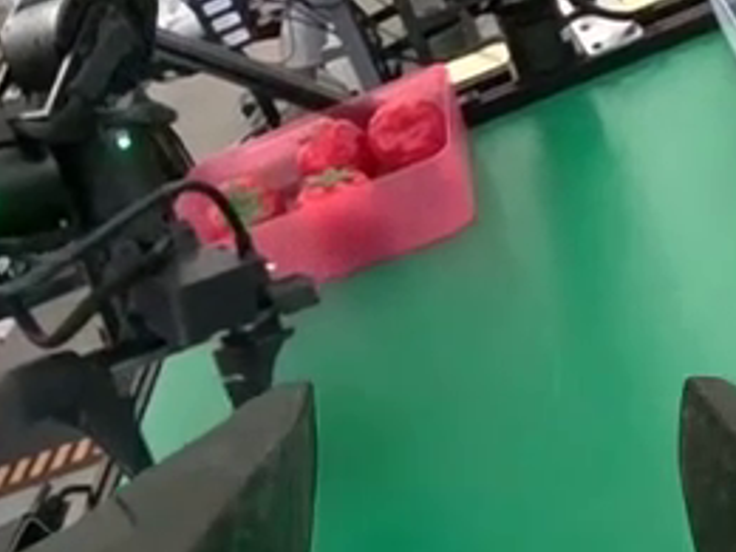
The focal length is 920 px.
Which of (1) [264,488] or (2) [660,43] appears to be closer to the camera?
(1) [264,488]

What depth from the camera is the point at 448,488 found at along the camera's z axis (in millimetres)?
485

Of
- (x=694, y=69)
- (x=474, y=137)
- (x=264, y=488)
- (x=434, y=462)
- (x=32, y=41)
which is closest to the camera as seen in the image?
(x=264, y=488)

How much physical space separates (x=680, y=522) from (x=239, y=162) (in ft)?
1.786

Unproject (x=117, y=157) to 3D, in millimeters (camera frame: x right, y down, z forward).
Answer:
(-128, -61, 482)

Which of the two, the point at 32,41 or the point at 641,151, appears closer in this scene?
the point at 32,41

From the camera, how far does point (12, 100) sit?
48.5 cm

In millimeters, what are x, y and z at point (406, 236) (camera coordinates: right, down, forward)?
(30, -30, 694)

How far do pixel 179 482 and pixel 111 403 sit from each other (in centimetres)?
42.2

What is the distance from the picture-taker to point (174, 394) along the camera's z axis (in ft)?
2.240

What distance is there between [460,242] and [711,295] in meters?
0.213

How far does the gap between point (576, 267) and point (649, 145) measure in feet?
0.472

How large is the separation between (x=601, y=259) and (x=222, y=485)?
537 millimetres

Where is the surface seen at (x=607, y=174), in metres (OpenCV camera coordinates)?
(0.175, -0.074, 0.669)

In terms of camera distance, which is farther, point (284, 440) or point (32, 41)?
point (32, 41)

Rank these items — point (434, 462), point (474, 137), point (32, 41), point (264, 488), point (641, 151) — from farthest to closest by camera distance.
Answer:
point (474, 137) → point (641, 151) → point (434, 462) → point (32, 41) → point (264, 488)

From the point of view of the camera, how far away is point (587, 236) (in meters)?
0.618

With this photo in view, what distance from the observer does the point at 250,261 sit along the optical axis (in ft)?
1.574

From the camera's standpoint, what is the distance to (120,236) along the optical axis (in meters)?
0.470

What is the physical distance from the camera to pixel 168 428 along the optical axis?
25.61 inches

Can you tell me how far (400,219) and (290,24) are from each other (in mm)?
2108

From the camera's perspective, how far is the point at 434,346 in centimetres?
59.1

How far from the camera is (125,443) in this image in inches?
19.55
